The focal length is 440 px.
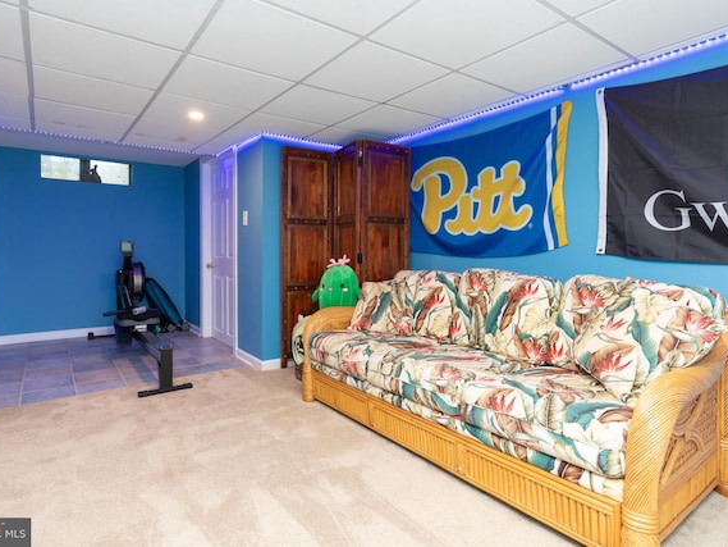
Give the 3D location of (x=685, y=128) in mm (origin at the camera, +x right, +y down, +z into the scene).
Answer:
(1677, -756, 2348)

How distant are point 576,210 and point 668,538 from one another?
1.84 metres

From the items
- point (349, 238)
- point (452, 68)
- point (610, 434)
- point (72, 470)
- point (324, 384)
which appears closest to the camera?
point (610, 434)

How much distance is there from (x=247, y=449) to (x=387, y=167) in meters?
2.68

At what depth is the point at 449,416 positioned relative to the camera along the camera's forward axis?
2155 mm

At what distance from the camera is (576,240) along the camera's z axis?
290cm

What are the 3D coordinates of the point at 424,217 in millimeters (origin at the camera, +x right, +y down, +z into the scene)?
(540, -509, 3994)

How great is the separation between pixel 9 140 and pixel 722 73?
6.12m

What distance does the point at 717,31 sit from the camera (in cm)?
217

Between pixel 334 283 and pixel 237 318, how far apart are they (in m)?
1.43

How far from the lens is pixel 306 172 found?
4.22 m

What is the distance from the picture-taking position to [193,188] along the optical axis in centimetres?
596

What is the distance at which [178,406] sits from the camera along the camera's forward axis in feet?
10.3

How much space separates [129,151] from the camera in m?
5.19

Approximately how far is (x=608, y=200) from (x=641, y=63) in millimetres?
771

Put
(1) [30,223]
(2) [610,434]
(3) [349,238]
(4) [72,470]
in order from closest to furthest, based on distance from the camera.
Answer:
(2) [610,434] < (4) [72,470] < (3) [349,238] < (1) [30,223]

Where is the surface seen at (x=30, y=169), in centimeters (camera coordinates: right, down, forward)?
(-405, -126, 521)

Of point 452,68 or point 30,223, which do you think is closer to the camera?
point 452,68

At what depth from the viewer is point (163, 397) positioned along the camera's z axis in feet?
10.9

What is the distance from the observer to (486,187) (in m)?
3.44

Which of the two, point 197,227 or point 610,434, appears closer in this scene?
point 610,434

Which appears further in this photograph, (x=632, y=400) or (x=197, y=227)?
(x=197, y=227)

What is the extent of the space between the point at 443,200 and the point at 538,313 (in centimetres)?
155
